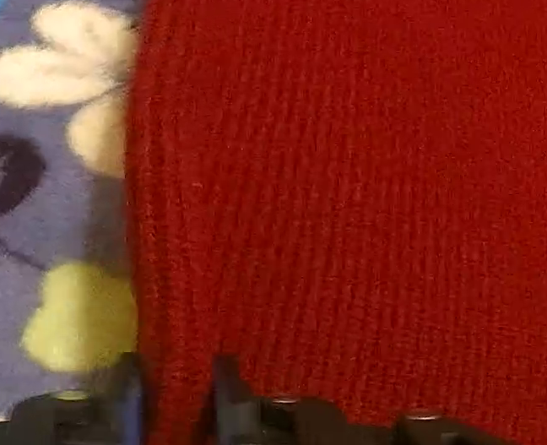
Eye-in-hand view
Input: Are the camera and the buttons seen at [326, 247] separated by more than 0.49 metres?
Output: I can't see the buttons here.
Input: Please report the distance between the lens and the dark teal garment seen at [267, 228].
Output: I can't tell, because I don't see any dark teal garment.
Input: what is distance of the dark red knitted sweater seen at [435, 123] to the camera
Output: Its depth is about 0.231 metres.
Input: how far away is the surface at [295, 87] from the camera in this shot
Output: About 0.215 metres.
